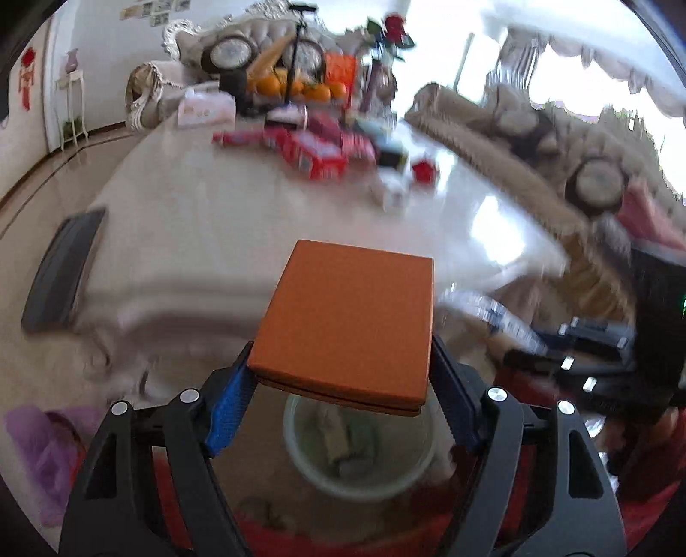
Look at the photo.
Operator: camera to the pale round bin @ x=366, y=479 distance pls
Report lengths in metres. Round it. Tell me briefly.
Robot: Roughly 0.34 metres.
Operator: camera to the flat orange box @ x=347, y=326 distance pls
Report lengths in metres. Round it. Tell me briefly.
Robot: Roughly 0.10 metres.
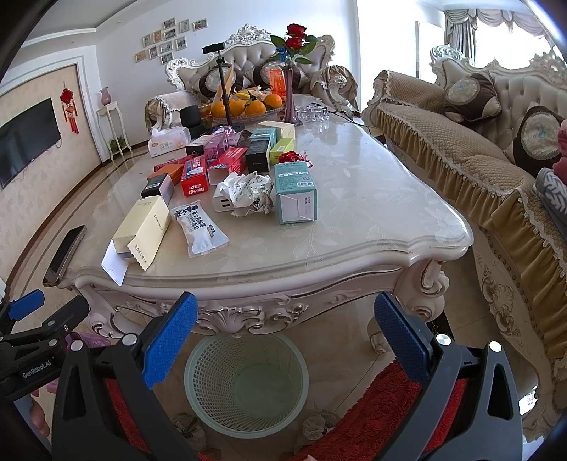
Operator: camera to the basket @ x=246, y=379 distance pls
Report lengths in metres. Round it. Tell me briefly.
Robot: Roughly 0.45 metres.
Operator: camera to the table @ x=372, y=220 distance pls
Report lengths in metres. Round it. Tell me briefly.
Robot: Roughly 0.26 metres.
